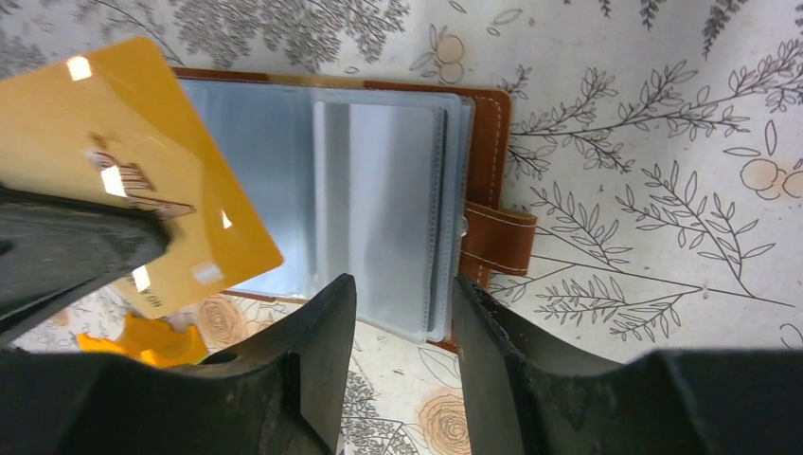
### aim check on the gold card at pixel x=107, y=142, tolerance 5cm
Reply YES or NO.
NO

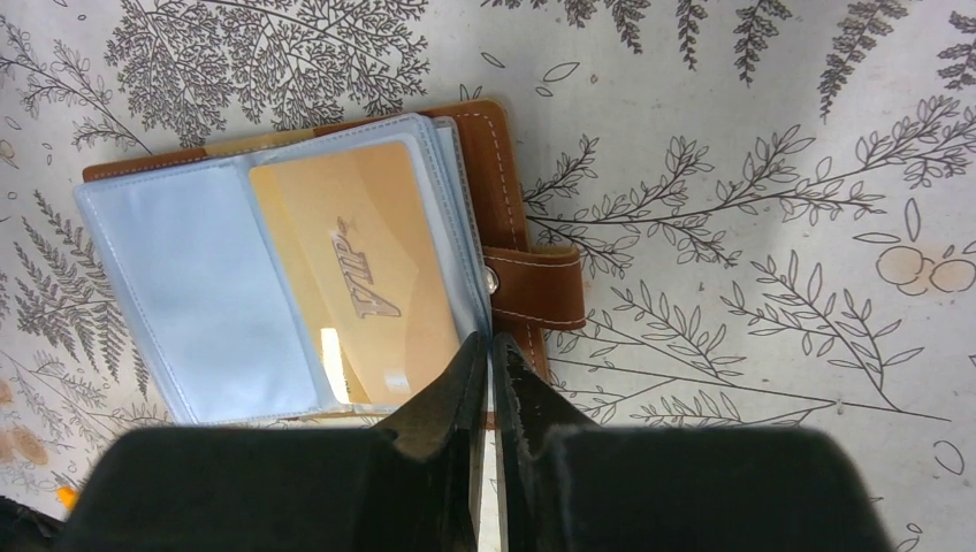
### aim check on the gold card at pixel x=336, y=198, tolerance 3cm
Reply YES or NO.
NO

